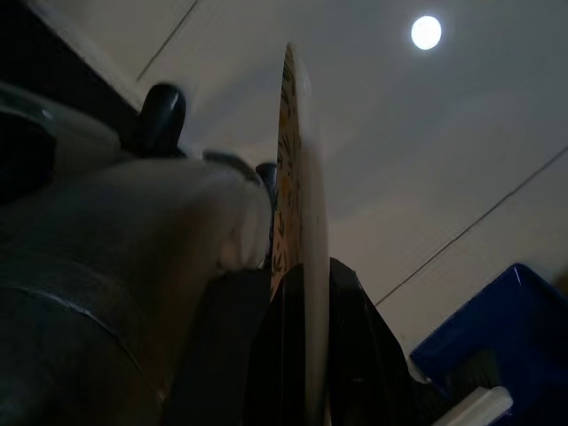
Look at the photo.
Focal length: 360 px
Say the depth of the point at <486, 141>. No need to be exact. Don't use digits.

fifty-seven centimetres

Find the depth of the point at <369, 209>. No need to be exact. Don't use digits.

sixty-one centimetres

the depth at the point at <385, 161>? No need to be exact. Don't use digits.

fifty-nine centimetres

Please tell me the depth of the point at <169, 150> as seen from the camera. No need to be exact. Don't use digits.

sixty-two centimetres

